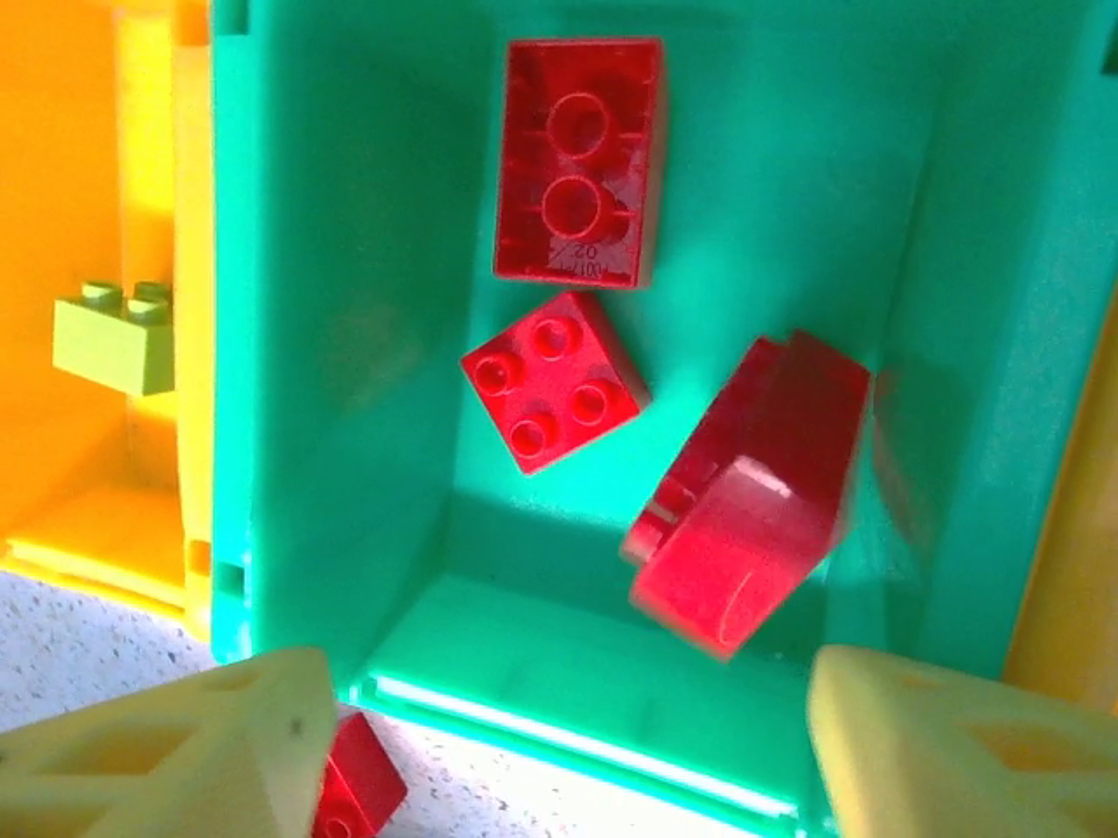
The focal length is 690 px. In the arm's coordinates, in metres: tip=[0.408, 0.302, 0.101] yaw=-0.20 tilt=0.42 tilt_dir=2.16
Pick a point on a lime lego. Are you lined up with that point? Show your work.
Lime lego: at (114, 332)
Going straight down, the gripper lands at: (670, 509)
Gap right in the picture ≈ -0.140 m
Gap up in the picture ≈ 0.045 m
Picture right, in the arm's axes = (cos(yaw), sin(yaw)) = (cos(-0.20), sin(-0.20)) = (0.980, -0.199)
Picture up, in the arm's axes = (-sin(yaw), cos(yaw)) = (0.199, 0.980)
Move = gap right × picture right + gap up × picture up = -0.140 × (0.980, -0.199) + 0.045 × (0.199, 0.980) = (-0.128, 0.072) m
New position = tip + move = (0.408, 0.302) + (-0.128, 0.072) = (0.280, 0.374) m
Length of the move = √((-0.128)² + 0.072²) = 0.147 m
Lined up (within 0.02 m)? 0.147 ≥ 0.02, so no
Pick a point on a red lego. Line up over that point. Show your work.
Red lego: at (358, 786)
Going straight down, the gripper lands at: (670, 509)
Gap right in the picture ≈ -0.092 m
Gap up in the picture ≈ -0.094 m
Picture right, in the arm's axes = (cos(yaw), sin(yaw)) = (cos(-0.20), sin(-0.20)) = (0.980, -0.199)
Picture up, in the arm's axes = (-sin(yaw), cos(yaw)) = (0.199, 0.980)
Move = gap right × picture right + gap up × picture up = -0.092 × (0.980, -0.199) + (-0.094) × (0.199, 0.980) = (-0.109, -0.074) m
New position = tip + move = (0.408, 0.302) + (-0.109, -0.074) = (0.299, 0.228) m
Length of the move = √((-0.109)² + (-0.074)²) = 0.132 m
Lined up to begin with (within 0.02 m)? 0.132 ≥ 0.02, so no
